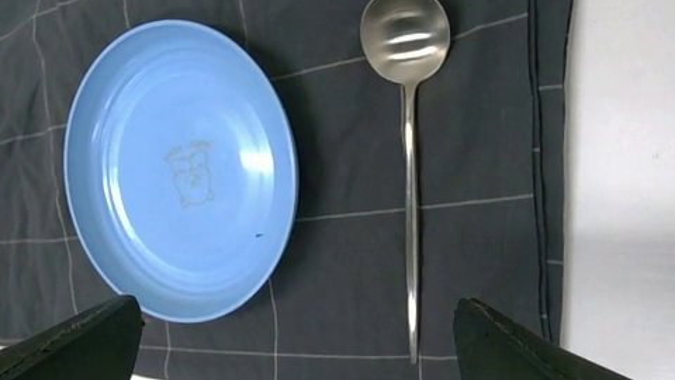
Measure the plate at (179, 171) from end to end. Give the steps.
Actual span ~ 19.8 cm
Opposite edges: (168, 20), (193, 321)
Span in the image = sqrt((193 - 168)**2 + (321 - 20)**2) = 302 px
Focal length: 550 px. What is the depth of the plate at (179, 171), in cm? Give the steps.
Distance = focal length * actual span / span in the image = 550 * 19.8 / 302 = 36.1 cm
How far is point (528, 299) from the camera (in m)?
0.29
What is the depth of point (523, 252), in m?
0.29
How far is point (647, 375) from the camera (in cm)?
27.7
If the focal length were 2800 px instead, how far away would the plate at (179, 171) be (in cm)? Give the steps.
Distance = focal length * actual span / span in the image = 2800 * 19.8 / 302 = 183.6 cm
